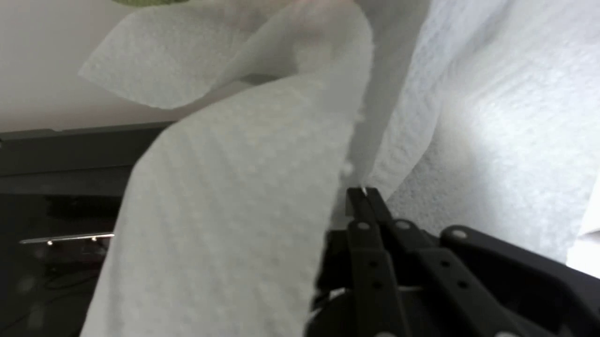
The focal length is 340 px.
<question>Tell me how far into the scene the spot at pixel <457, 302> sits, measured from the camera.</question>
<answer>81 millimeters</answer>
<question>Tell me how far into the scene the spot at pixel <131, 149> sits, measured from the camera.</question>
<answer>207 millimeters</answer>
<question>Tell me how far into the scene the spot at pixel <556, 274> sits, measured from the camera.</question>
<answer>98 millimeters</answer>
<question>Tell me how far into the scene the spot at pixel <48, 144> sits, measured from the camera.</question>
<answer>211 millimeters</answer>
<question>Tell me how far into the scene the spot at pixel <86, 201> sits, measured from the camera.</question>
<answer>206 millimeters</answer>
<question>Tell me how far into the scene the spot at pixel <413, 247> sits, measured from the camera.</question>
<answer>109 millimeters</answer>
